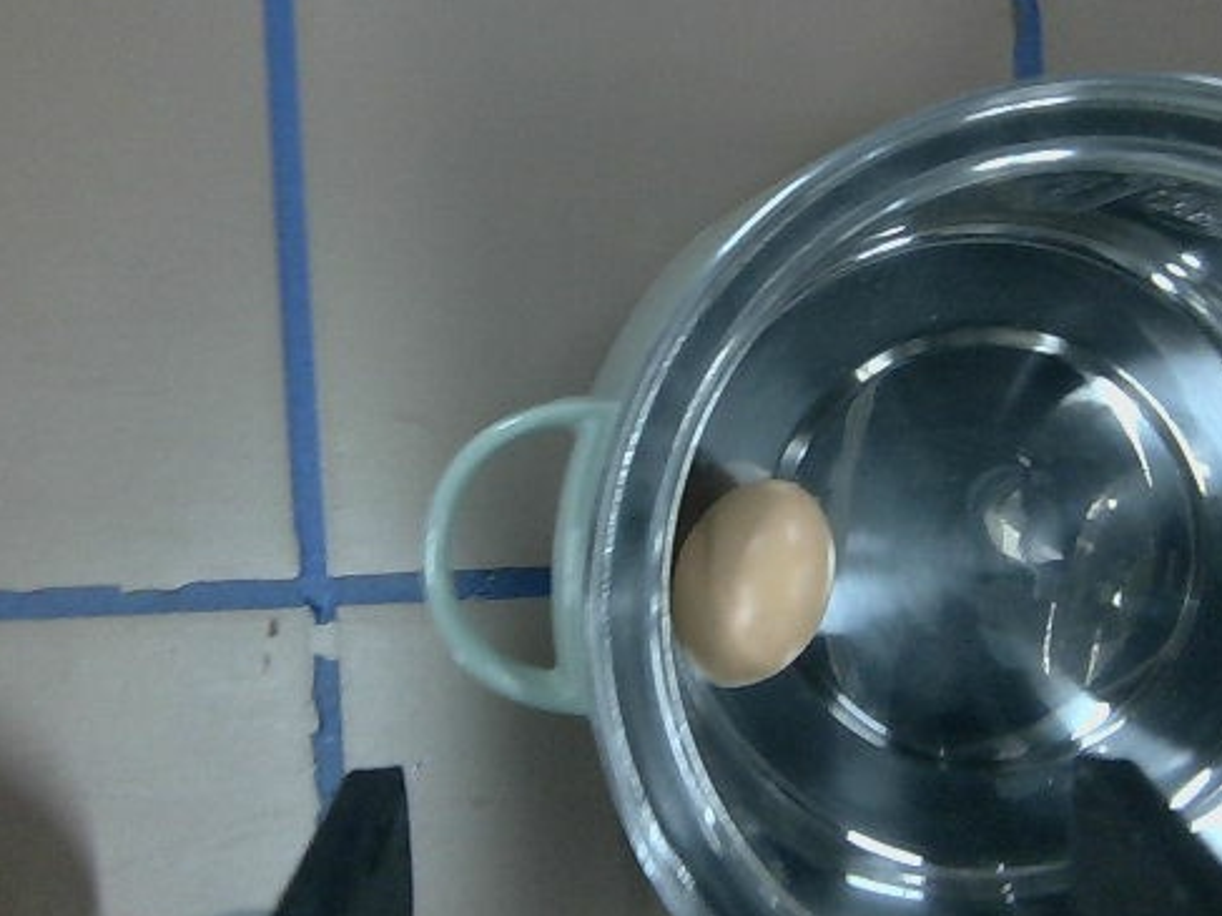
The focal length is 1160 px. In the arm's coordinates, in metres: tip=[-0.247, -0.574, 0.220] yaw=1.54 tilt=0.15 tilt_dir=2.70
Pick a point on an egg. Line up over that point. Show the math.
Egg: at (754, 568)
Spot straight below the gripper: (674, 652)
Gap right in the picture ≈ 0.026 m
Gap up in the picture ≈ 0.012 m
Picture right, in the arm's axes = (cos(yaw), sin(yaw)) = (cos(1.54), sin(1.54)) = (0.031, 1.000)
Picture up, in the arm's axes = (-sin(yaw), cos(yaw)) = (-1.000, 0.031)
Move = gap right · picture right + gap up · picture up = 0.026 · (0.031, 1.000) + 0.012 · (-1.000, 0.031) = (-0.011, 0.026) m
Goal = tip + move = (-0.247, -0.574) + (-0.011, 0.026) = (-0.258, -0.548) m
Length of the move = √((-0.011)² + 0.026²) = 0.028 m
Already lined up (within 0.02 m)? 0.028 ≥ 0.02, so no
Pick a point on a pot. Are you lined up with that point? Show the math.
Pot: at (1082, 342)
Spot straight below the gripper: (674, 652)
Gap right in the picture ≈ 0.133 m
Gap up in the picture ≈ 0.072 m
Picture right, in the arm's axes = (cos(yaw), sin(yaw)) = (cos(1.54), sin(1.54)) = (0.031, 1.000)
Picture up, in the arm's axes = (-sin(yaw), cos(yaw)) = (-1.000, 0.031)
Move = gap right · picture right + gap up · picture up = 0.133 · (0.031, 1.000) + 0.072 · (-1.000, 0.031) = (-0.068, 0.135) m
Goal = tip + move = (-0.247, -0.574) + (-0.068, 0.135) = (-0.315, -0.439) m
Length of the move = √((-0.068)² + 0.135²) = 0.151 m
Lined up (within 0.02 m)? 0.151 ≥ 0.02, so no
